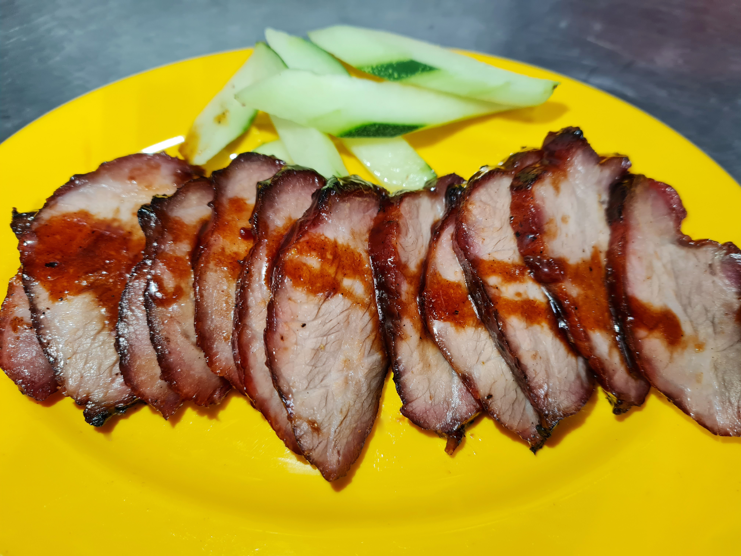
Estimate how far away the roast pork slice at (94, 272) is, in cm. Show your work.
Edges: (162, 153), (88, 422)
Actual size ≈ 8.2 cm
Size in the image = sqrt((162 - 88)^2 + (422 - 153)^2) = 279 px
Focal length ≈ 560 px
Distance = focal length * actual size / size in the image = 560 * 8.2 / 279 = 16.5 cm
